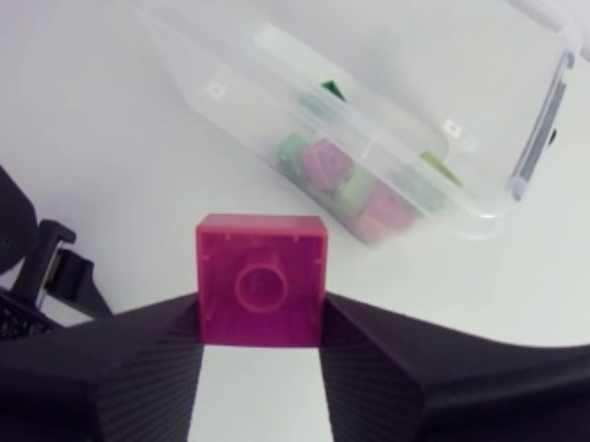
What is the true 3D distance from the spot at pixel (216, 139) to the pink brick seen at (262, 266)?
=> around 11.1 in
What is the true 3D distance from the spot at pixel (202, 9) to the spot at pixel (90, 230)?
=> around 8.5 in
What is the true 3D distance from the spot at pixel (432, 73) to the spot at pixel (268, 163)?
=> around 6.5 in
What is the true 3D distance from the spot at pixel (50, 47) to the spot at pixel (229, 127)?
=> around 10.3 in
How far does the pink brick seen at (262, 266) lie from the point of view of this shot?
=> around 3.6 in
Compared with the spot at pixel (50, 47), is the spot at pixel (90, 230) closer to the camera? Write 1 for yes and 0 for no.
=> 1
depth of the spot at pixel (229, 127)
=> around 13.4 in
